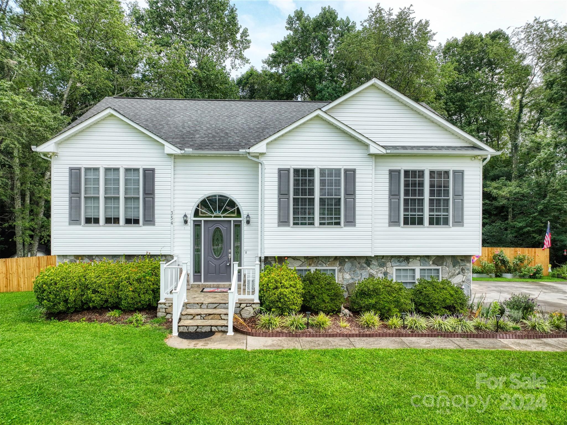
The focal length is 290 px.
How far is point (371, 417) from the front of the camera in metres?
3.87

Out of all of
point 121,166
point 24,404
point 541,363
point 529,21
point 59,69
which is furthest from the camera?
point 529,21

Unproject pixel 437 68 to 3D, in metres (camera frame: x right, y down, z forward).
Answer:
(11.89, -11.19, 22.62)

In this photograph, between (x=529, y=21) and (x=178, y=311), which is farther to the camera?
(x=529, y=21)

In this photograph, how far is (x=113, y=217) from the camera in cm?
887

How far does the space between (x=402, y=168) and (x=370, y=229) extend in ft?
7.13

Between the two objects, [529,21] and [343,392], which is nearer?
[343,392]

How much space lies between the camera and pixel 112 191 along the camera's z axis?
29.2 ft

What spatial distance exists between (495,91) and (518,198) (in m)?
9.99

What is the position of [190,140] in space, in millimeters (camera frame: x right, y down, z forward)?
(-3091, -2390, 9730)

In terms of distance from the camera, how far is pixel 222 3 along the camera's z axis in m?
25.8

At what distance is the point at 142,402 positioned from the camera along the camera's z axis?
409cm

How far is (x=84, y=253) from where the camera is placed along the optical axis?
8.79 m

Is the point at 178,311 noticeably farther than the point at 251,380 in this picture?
Yes

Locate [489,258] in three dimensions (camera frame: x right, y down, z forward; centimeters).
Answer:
(1268, 283, 1798)

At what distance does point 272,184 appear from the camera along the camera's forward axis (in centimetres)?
873

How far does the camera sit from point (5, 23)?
11213mm

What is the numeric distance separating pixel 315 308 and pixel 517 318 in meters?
5.25

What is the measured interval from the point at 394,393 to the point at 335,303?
359 cm

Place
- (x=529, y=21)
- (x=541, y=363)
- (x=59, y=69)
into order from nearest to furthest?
1. (x=541, y=363)
2. (x=59, y=69)
3. (x=529, y=21)

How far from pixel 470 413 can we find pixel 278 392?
8.82 feet

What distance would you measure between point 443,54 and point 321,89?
12.8 m

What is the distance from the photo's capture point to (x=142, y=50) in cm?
1988
